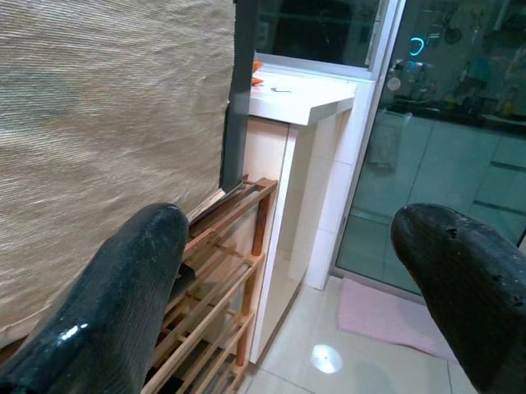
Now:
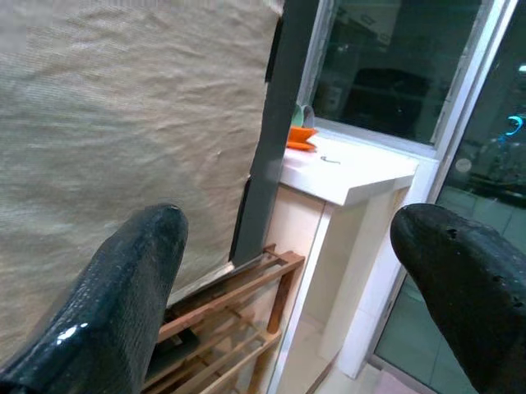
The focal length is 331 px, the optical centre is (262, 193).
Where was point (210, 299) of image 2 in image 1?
[208, 225]
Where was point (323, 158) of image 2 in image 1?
[273, 89]
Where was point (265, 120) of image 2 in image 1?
[236, 43]
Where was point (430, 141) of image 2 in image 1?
[364, 63]
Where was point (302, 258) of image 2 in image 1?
[275, 181]
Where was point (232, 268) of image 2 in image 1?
[223, 193]
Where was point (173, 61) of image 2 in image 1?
out of view
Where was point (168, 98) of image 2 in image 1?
[160, 18]
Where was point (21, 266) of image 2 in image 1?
[63, 194]
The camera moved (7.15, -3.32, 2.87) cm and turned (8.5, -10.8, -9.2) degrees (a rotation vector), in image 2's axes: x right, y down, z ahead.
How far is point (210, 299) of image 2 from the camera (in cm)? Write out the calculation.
Same point in image 1: (208, 225)
Lens distortion: small
Corrected for the turn = (208, 225) rotated by (-8.5, 10.8, 9.2) degrees = (262, 271)
Disparity in x = 262 - 210 = 52 px
Pixels from centre = 262 - 262 = 0 px
Depth = (focal length × move right - pixels from centre × move ahead) / disparity = (331 × 7.15 - 0 × 2.87) / 52 = (2366.65 - 0) / 52 = 2366.65 / 52 = 45.5 cm
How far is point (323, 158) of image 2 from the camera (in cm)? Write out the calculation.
Same point in image 1: (273, 89)
Lens distortion: small
Corrected for the turn = (273, 89) rotated by (-8.5, 10.8, 9.2) degrees = (348, 147)
Disparity in x = 348 - 323 = 25 px
Pixels from centre = 348 - 262 = 86 px
Depth = (focal length × move right - pixels from centre × move ahead) / disparity = (331 × 7.15 - 86 × 2.87) / 25 = (2366.65 - 246.82) / 25 = 2119.83 / 25 = 84.8 cm
